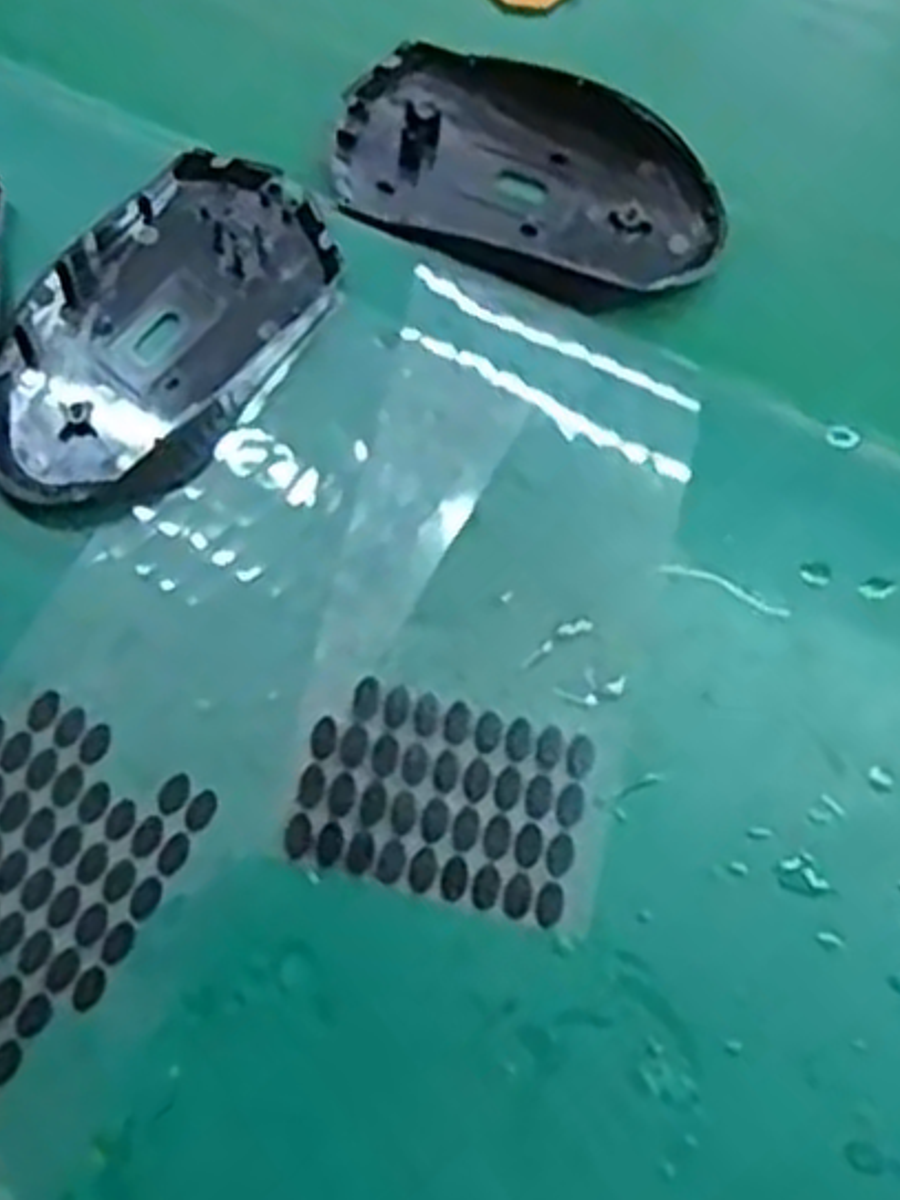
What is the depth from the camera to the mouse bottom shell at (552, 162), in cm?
42.6
